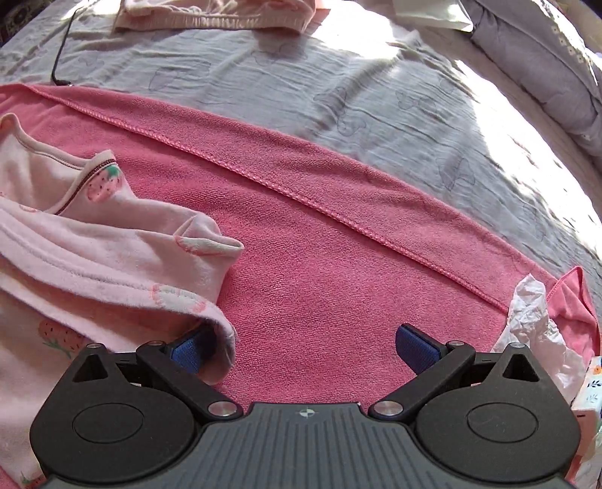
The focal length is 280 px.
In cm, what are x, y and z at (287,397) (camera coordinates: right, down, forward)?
(-1.1, 8.0, 14.9)

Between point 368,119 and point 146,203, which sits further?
point 368,119

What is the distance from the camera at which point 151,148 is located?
16.5 cm

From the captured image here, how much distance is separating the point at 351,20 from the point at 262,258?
1.135ft

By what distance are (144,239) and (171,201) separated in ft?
0.121

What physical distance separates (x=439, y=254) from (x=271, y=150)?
14.8 centimetres

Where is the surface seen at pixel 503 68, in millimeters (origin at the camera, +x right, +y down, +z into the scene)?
(405, -393, 368)

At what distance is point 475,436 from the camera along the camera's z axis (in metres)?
0.042

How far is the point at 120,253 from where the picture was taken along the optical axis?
0.125 meters

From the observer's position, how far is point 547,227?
0.276m

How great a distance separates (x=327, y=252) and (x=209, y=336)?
0.095m

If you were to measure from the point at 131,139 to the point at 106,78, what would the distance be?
0.106 meters

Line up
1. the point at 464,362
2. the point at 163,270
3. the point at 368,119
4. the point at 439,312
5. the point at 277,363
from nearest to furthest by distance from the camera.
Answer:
the point at 464,362 < the point at 163,270 < the point at 277,363 < the point at 439,312 < the point at 368,119

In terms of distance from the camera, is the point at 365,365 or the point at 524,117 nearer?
the point at 365,365

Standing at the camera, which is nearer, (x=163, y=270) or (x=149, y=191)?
(x=163, y=270)

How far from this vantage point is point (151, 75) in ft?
0.611

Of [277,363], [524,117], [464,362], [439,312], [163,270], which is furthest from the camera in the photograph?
[524,117]

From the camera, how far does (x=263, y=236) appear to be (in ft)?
0.563

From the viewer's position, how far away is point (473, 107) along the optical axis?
28.6 cm

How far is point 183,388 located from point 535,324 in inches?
11.37

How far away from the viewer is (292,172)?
0.185 meters

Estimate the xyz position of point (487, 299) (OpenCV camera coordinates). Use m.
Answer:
(0.157, 0.035, 0.207)

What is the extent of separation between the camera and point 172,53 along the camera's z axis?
19.7 cm
